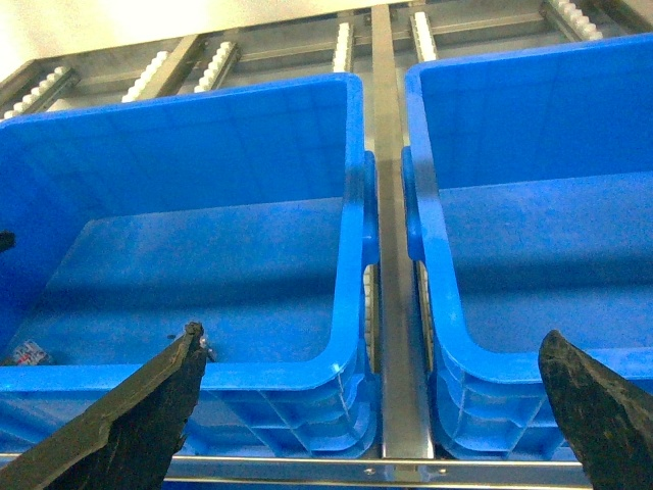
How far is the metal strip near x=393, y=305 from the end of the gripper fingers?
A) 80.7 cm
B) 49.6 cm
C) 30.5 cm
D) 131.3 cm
C)
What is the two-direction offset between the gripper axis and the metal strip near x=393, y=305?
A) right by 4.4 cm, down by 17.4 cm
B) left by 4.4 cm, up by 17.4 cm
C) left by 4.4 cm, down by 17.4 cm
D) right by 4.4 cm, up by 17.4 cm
A)
